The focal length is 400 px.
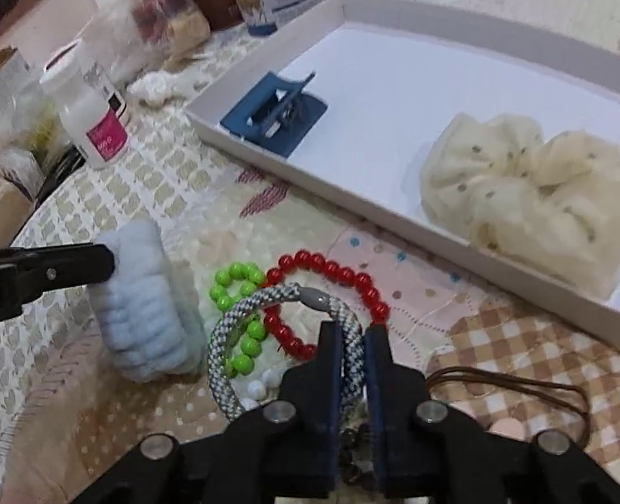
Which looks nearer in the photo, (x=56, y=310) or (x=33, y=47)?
(x=56, y=310)

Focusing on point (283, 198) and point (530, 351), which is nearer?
point (530, 351)

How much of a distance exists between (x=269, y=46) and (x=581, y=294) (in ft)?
1.025

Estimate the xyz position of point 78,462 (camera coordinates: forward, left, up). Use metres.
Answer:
(0.189, 0.146, -0.131)

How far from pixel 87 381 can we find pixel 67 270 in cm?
11.0

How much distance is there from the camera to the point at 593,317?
13.8 centimetres

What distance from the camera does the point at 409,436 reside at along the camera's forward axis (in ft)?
0.234

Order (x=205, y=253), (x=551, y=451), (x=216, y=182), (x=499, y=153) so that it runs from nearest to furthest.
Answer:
(x=551, y=451) < (x=499, y=153) < (x=205, y=253) < (x=216, y=182)

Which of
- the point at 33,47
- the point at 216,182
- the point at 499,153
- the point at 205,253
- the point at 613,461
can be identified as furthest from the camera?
the point at 33,47

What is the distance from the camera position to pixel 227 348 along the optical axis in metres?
0.136

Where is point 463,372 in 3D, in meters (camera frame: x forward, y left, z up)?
(0.161, -0.067, -0.054)

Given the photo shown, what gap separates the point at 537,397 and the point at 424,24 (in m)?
0.317

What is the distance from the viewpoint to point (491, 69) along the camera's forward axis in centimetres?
26.5

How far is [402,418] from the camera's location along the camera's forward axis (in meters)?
0.076

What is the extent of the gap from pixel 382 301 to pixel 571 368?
99 mm

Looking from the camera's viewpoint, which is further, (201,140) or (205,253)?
(201,140)

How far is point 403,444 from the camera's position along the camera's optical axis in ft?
0.228

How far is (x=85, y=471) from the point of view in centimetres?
18.5

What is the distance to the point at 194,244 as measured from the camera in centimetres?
25.2

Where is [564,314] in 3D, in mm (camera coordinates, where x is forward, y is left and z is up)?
(153, -116, -30)

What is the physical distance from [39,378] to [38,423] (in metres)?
0.035

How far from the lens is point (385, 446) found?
0.070 m

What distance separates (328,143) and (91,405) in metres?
0.236
